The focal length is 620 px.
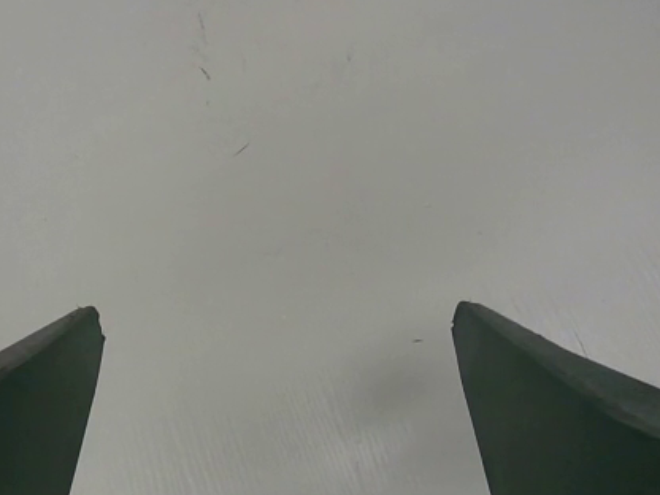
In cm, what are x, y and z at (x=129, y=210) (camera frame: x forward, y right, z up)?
(42.9, -14.2, 2.6)

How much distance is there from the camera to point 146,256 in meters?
0.419

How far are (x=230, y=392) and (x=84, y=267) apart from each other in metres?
0.141

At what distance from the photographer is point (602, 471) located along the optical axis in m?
0.086

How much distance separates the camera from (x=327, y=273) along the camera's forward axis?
393 millimetres

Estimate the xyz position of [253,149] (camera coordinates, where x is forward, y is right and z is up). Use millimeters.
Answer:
(420, -53, 67)

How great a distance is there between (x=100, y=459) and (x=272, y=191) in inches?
8.26

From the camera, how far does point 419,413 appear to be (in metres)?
0.365

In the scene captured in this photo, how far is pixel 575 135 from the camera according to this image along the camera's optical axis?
1.252ft

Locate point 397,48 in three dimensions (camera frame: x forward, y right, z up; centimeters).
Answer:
(41.6, 4.4, 13.2)

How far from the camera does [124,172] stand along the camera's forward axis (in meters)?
0.436

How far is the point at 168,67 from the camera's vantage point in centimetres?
44.8

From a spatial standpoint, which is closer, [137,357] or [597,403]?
[597,403]

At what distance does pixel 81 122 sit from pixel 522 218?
0.320 meters

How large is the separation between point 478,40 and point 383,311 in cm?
18.5

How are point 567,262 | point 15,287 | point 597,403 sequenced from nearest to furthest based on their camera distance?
point 597,403 → point 567,262 → point 15,287

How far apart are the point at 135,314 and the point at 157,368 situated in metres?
0.040

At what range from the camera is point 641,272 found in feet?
1.178

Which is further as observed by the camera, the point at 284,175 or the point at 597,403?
the point at 284,175

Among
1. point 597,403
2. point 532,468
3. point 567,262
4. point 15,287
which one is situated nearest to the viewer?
point 597,403

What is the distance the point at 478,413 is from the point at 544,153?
0.279m

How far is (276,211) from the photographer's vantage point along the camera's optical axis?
1.337ft

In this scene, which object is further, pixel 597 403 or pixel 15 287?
pixel 15 287
